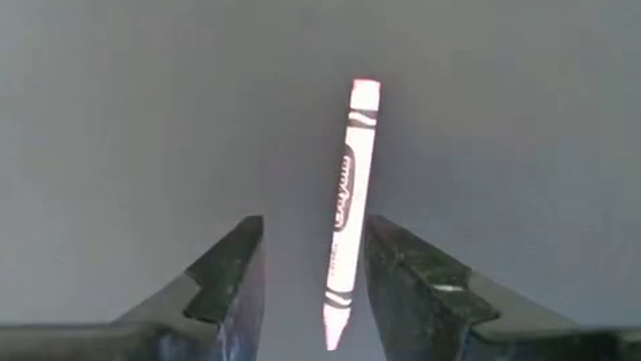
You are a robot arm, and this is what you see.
farther object (the surface at (0,316) | the surface at (356,94)) - The surface at (0,316).
farther object (the surface at (441,263) | the surface at (436,207)) - The surface at (436,207).
farther object (the surface at (464,270) | the pink crayon at (345,208)) - The pink crayon at (345,208).
the surface at (589,38) distance from viewpoint - 0.141 m.
real distance the surface at (0,316) to the surface at (436,207) - 0.185 m.
camera-to-surface at (436,65) distance - 0.146 m.
